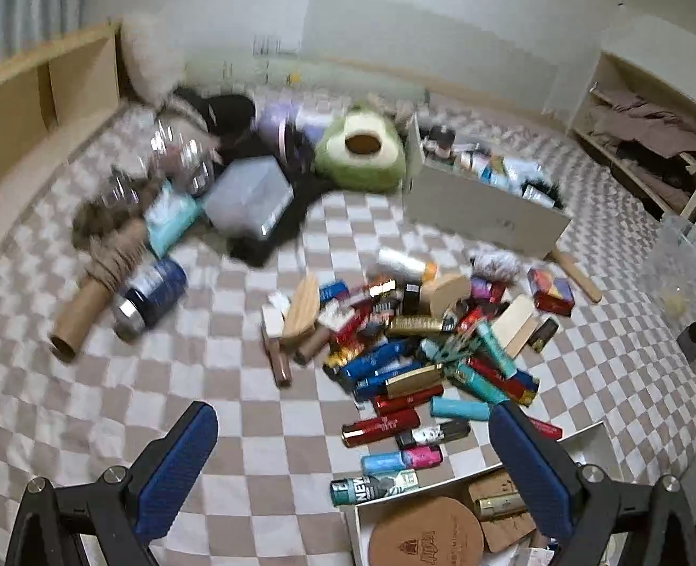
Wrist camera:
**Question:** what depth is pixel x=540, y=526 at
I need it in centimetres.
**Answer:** 5.8 cm.

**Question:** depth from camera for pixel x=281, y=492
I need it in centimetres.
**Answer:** 23.3 cm.

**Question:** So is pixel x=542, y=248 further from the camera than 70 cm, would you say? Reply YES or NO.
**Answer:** NO.

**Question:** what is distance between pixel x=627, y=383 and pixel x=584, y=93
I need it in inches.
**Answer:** 63.2 in.

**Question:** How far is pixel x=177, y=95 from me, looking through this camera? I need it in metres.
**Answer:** 0.452 m.

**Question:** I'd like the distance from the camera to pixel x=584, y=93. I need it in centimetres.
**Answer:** 115.5 cm.

